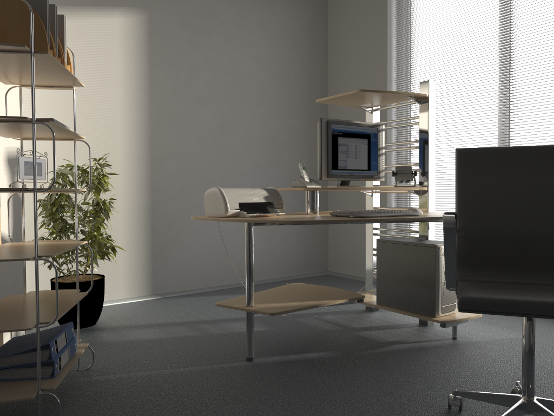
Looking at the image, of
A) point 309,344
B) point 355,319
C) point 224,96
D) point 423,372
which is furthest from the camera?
point 224,96

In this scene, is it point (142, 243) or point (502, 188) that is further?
point (142, 243)

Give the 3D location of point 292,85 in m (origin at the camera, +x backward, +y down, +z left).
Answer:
(-4.75, -1.21, -0.16)

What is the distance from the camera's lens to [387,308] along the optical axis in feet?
9.83

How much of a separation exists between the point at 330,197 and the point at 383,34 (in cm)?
167

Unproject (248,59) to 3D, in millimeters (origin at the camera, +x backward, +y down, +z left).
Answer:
(-4441, -1375, 263)

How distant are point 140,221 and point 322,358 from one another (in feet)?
6.68

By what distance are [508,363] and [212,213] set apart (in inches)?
66.2

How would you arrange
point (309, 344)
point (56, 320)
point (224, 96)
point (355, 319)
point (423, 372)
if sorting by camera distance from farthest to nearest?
point (224, 96)
point (355, 319)
point (309, 344)
point (423, 372)
point (56, 320)

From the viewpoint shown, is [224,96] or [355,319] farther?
[224,96]

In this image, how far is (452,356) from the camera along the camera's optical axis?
8.25 ft

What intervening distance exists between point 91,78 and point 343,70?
96.2 inches

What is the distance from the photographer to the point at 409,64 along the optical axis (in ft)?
14.4

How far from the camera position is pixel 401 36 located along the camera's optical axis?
170 inches

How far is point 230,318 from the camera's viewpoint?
3286mm

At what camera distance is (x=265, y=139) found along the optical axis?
4.57m

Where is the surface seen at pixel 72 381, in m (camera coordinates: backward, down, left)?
(-2.20, 0.79, 0.94)

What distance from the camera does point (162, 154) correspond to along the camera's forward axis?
156 inches

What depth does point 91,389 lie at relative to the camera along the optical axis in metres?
2.11

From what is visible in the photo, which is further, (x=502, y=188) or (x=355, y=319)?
(x=355, y=319)

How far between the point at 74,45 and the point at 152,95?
2.18ft

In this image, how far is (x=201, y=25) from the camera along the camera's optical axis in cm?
415

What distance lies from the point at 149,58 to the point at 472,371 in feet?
10.5
